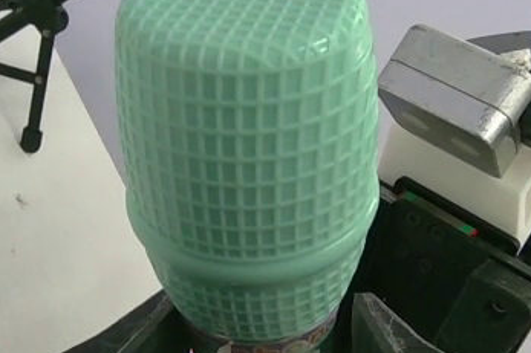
In this image, is the teal-green microphone at (247, 165) less than 10 centimeters from the tips of the fingers?
yes
